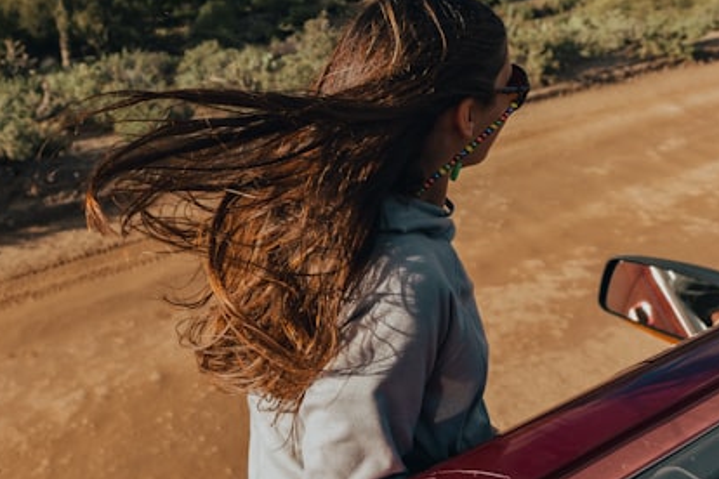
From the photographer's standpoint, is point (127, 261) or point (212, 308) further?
point (127, 261)

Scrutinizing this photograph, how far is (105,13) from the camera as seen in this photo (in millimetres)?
14323

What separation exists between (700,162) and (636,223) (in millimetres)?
1701

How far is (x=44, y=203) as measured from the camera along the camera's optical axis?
6.06 metres

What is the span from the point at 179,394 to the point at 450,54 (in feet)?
9.93

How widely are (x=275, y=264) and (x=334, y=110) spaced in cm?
32

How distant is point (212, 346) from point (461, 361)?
0.53 meters

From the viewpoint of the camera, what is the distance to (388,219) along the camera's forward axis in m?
1.48

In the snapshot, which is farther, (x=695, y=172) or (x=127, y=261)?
(x=695, y=172)

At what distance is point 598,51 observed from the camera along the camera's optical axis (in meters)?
11.3

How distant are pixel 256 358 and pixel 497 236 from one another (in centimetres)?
459

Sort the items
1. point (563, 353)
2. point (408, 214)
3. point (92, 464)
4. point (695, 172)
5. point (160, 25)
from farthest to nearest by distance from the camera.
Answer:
point (160, 25)
point (695, 172)
point (563, 353)
point (92, 464)
point (408, 214)

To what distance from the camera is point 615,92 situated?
981cm

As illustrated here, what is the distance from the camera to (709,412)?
1.65 meters

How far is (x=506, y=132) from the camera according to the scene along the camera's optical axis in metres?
8.28

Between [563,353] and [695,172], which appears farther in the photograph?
[695,172]

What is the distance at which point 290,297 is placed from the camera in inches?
58.2

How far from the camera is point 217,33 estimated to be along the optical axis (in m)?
15.1

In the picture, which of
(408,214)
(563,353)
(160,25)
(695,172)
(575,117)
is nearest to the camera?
(408,214)

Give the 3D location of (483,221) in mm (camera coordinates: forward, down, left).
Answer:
(6235, -181, -922)

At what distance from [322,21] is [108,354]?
10.3m

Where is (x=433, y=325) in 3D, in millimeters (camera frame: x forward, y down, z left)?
(1405, 140, -117)

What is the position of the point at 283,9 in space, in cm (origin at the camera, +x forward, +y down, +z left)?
(1752, -550, 182)
